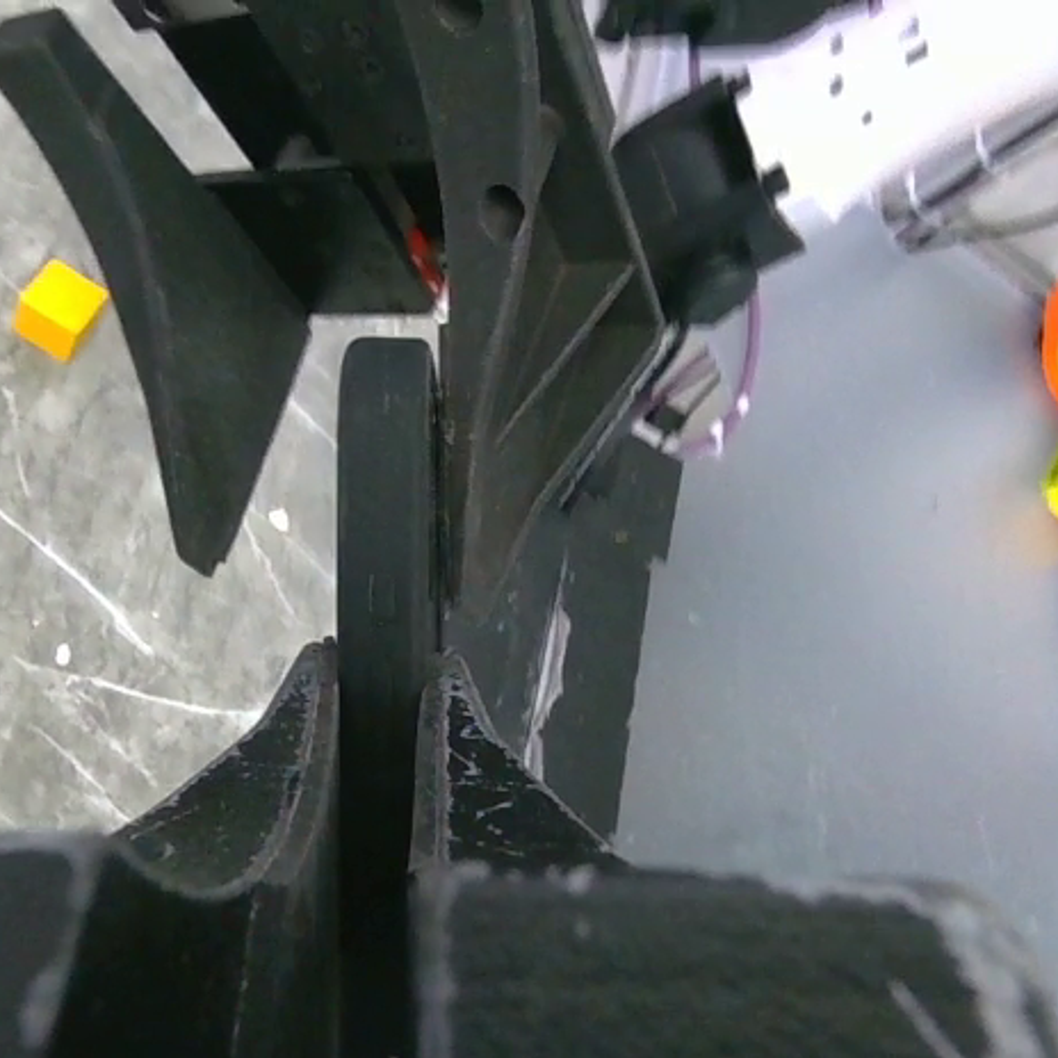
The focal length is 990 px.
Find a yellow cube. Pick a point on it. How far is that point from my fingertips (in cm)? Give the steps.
Where the fingertips would meet: pixel (397, 669), depth: about 14.9 cm
Yellow cube: pixel (60, 302), depth: about 38.2 cm
Ahead = object depth - fingertip depth = 38.2 - 14.9 = 23.3 cm
Right of the fingertips: about -14.1 cm
Down from the fingertips: about -11.5 cm
Distance = sqrt(ahead^2 + right^2 + down^2) = sqrt(23.3^2 + (-14.1)^2 + (-11.5)^2) = 29.6 cm
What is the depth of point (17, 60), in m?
0.19
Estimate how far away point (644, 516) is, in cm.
51.9
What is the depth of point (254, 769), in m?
0.10
